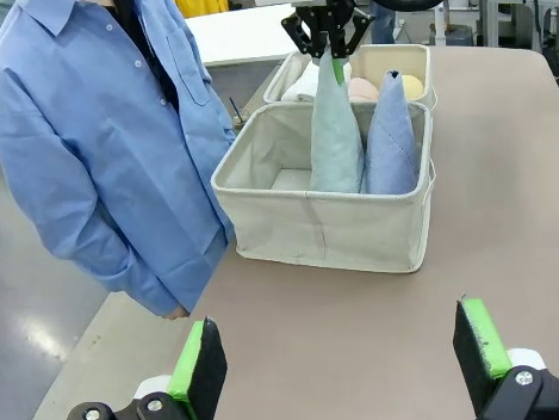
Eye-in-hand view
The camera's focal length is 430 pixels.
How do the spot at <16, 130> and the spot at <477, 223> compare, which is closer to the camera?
The spot at <16, 130> is in front.

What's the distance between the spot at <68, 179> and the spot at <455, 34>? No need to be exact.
Approximately 2731 mm.

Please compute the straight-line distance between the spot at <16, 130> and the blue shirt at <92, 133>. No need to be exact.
I get 98 mm.

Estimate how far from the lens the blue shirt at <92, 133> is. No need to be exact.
495 mm from the camera.

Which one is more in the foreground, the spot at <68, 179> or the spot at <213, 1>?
The spot at <68, 179>, I think.

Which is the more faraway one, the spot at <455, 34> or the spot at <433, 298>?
It's the spot at <455, 34>.

